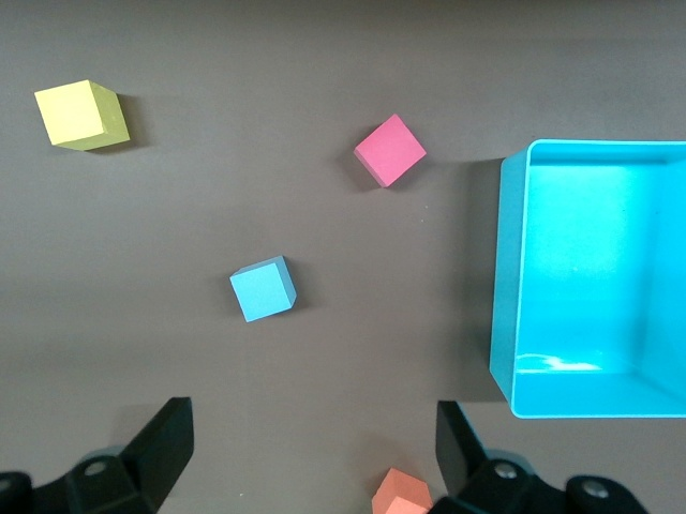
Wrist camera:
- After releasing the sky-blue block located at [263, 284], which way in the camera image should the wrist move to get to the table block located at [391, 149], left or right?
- right
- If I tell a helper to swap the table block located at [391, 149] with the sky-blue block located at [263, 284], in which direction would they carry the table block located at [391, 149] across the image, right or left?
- left
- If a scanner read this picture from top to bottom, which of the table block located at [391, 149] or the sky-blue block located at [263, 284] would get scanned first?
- the table block
